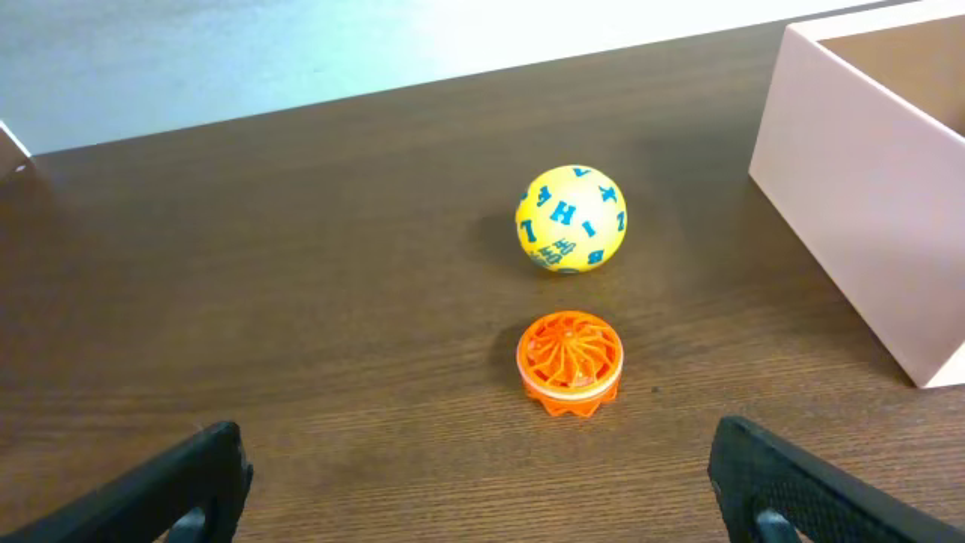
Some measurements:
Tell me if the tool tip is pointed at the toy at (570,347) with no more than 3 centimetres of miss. Nope
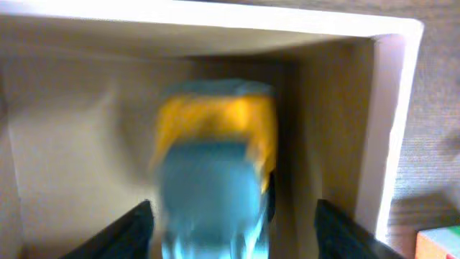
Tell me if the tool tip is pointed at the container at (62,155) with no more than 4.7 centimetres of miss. Nope
